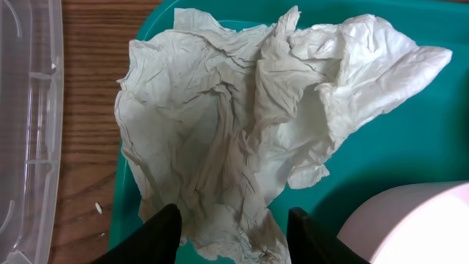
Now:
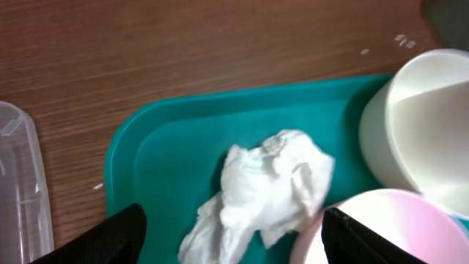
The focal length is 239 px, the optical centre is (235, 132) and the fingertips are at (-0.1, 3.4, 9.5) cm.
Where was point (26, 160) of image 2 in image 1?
[46, 28]
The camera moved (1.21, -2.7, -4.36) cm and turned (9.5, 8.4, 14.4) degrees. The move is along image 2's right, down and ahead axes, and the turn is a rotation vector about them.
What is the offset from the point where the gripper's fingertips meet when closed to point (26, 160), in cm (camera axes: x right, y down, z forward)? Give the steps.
Match in image 1: (46, 28)
Lens distortion: small
Corrected for the turn = (46, 28) rotated by (-9.5, -8.4, -14.4) degrees = (-26, 119)
Parallax in x = -26 − 26 = -52 px
Pixels from centre = -26 − 235 = -261 px
Depth = (focal length × move right − pixels from centre × move ahead) ÷ parallax = (239 × 1.21 − (-261) × (-4.36)) ÷ (-52) = (289.19 − 1137.96) ÷ (-52) = -848.77 ÷ (-52) = 16.3 cm
Right of the camera ≈ -14.4 cm
Down from the camera ≈ 2.0 cm
Offset = (right, down, depth) − fingertips = (-14.4, 2.0, 16.3) − (-0.1, 3.4, 9.5) = (-14.3, -1.4, 6.8) cm
Would closing now pinch that exact spot? no
